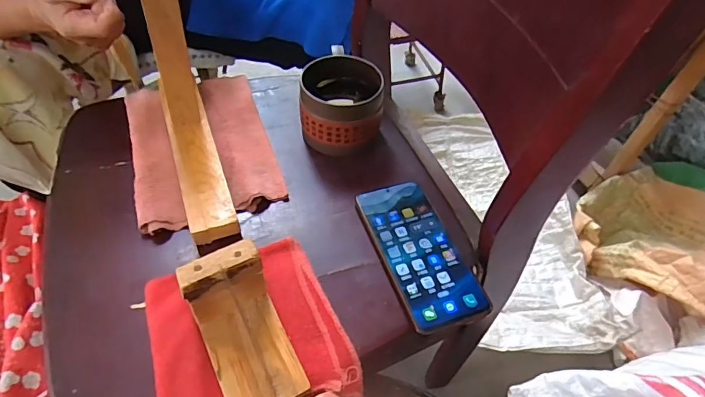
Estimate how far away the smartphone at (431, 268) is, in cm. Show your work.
Edge pixels: (388, 186), (457, 325)
Physical size across the view ≈ 15.2 cm
Apparent size = √((457 − 388)² + (325 − 186)²) = 155 px
Focal length ≈ 440 px
Depth = focal length × physical size / apparent size = 440 × 15.2 / 155 = 43.1 cm
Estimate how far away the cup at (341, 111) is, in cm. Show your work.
Edge pixels: (342, 54), (342, 155)
Physical size across the view ≈ 11.7 cm
Apparent size = 155 − 54 = 101 px
Depth = focal length × physical size / apparent size = 440 × 11.7 / 101 = 51.0 cm
